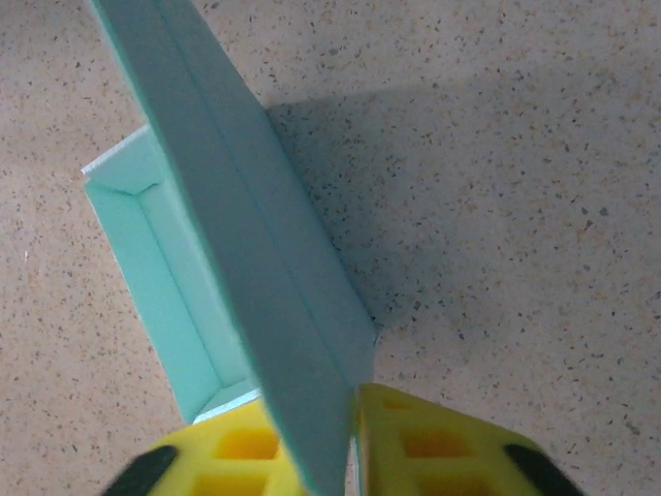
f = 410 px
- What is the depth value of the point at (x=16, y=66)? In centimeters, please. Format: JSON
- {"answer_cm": 28.4}
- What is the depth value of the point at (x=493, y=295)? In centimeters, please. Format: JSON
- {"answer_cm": 21.5}
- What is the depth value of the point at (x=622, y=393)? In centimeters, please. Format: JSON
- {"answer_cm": 20.0}
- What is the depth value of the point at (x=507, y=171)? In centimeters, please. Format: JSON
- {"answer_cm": 21.4}
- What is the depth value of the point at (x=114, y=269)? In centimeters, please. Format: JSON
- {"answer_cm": 26.3}
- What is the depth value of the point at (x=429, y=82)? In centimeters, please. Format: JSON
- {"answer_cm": 22.4}
